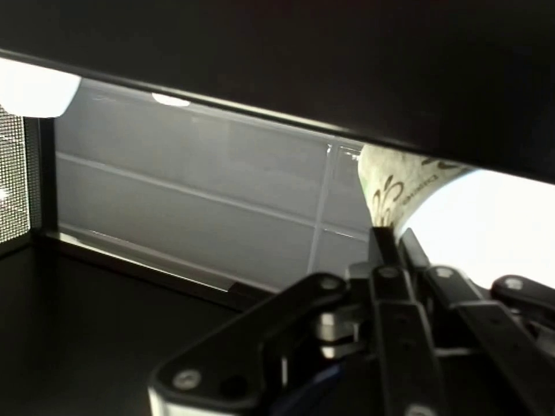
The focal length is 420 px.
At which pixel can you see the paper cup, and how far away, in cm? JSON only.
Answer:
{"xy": [389, 176], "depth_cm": 18.7}

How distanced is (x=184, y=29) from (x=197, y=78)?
0.014m

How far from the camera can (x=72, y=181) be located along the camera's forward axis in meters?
0.622

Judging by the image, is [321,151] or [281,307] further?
[321,151]

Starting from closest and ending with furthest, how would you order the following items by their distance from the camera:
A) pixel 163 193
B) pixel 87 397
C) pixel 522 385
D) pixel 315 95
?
1. pixel 522 385
2. pixel 315 95
3. pixel 87 397
4. pixel 163 193

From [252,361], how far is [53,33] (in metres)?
0.123

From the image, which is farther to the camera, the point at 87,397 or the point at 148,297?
the point at 148,297

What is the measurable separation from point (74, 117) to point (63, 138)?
0.039m

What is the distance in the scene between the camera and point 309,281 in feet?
0.398

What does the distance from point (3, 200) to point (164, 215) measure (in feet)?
0.676

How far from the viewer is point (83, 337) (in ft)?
1.525

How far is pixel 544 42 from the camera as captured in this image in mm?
102

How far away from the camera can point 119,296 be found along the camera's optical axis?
538mm

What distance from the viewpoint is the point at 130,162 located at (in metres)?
0.579

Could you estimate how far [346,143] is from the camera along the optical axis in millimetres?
474

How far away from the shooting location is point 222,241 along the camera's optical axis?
57.6cm

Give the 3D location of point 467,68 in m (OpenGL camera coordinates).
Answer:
(0.051, 0.037, -0.110)

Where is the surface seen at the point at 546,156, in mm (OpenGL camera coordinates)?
(75, 14, -112)
